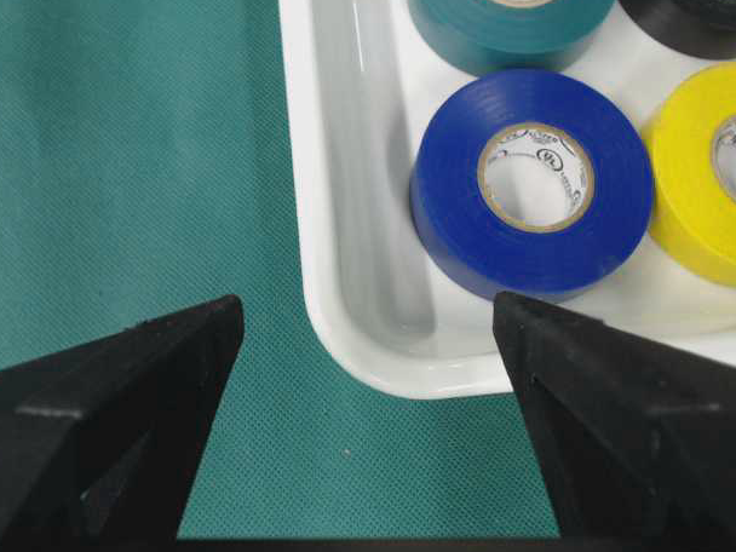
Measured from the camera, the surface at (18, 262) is 24.2 centimetres away.
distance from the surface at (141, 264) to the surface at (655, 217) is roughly 16.2 centimetres
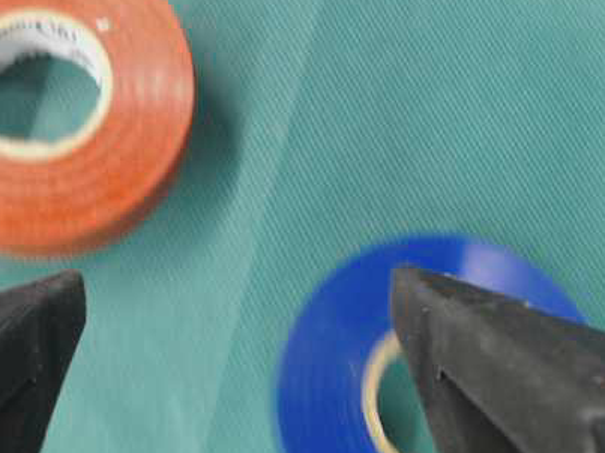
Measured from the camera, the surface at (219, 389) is 22.5 centimetres away.
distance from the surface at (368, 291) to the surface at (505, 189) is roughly 5.3 centimetres
